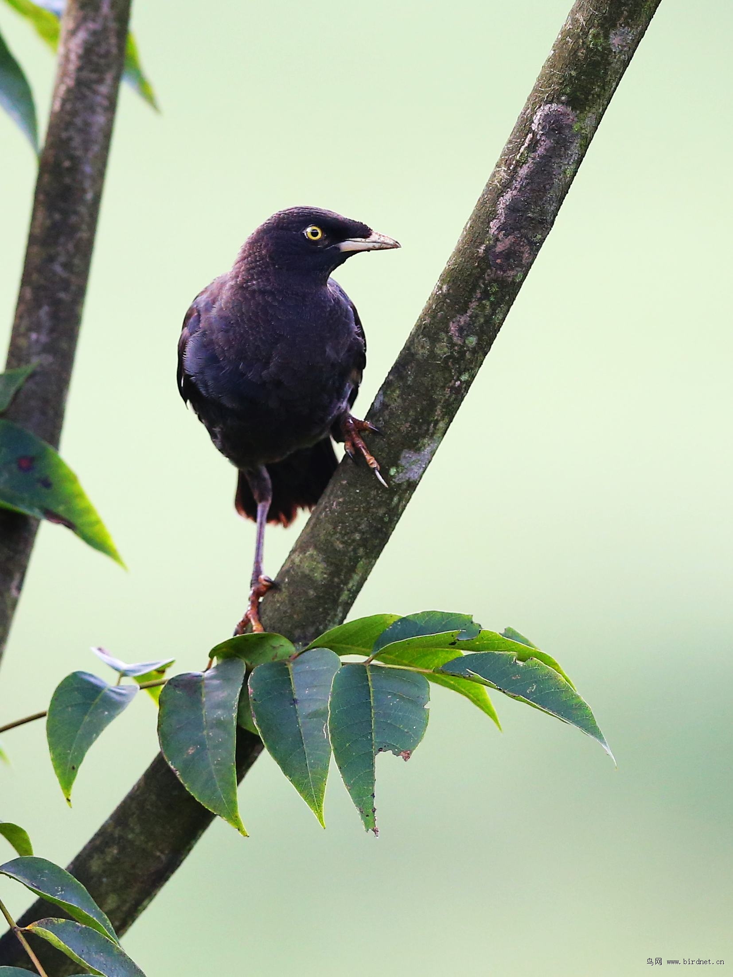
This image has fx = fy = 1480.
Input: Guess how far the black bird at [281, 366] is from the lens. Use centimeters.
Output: 56.2 centimetres
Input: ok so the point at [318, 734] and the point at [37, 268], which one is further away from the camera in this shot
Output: The point at [37, 268]
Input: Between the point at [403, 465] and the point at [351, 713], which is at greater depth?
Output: The point at [403, 465]
